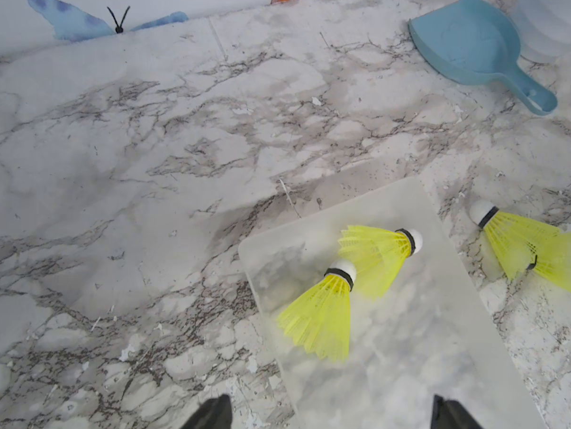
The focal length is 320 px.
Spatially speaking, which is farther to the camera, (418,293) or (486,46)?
(486,46)

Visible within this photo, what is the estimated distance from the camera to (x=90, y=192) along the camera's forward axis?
32.0 centimetres

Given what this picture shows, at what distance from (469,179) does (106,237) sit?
37.7 centimetres

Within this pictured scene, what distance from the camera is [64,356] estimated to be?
0.895ft

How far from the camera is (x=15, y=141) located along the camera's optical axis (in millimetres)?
334

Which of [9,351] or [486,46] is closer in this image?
[9,351]

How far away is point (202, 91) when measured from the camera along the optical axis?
14.36 inches

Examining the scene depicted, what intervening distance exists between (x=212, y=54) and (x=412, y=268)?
12.27 inches

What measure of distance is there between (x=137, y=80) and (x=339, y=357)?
0.33 meters

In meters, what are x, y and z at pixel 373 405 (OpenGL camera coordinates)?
(0.078, -0.156, -0.264)

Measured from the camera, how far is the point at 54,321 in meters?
0.28

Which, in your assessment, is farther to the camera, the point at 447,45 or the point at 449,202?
the point at 447,45

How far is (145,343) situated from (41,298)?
90 millimetres

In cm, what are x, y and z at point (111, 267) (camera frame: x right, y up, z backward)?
(-14.7, -4.4, -29.8)

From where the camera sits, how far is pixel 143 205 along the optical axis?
318 millimetres

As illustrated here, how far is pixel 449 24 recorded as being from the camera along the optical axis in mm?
417

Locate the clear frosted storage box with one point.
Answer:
(411,409)

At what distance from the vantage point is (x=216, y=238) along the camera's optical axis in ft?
1.02
